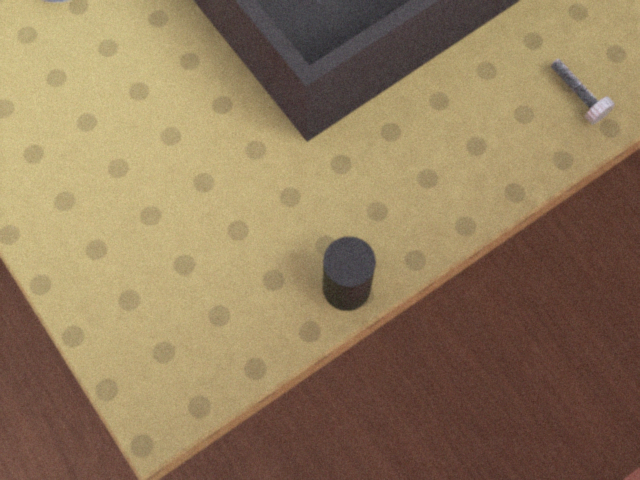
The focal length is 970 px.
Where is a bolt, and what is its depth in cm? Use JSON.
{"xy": [584, 94], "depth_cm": 62.0}
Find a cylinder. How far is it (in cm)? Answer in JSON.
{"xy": [348, 273], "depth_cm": 53.7}
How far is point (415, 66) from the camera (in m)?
0.634
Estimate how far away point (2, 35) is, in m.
0.647
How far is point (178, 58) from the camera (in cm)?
64.1
